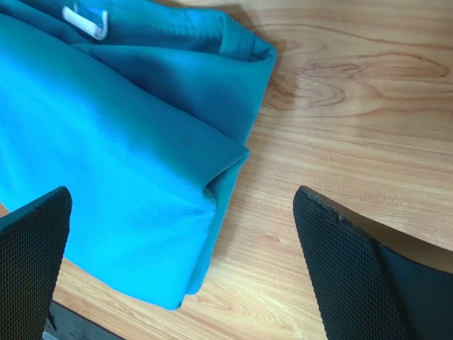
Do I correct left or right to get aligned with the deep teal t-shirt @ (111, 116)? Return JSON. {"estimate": "left"}
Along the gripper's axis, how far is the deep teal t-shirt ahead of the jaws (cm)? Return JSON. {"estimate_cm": 3.5}
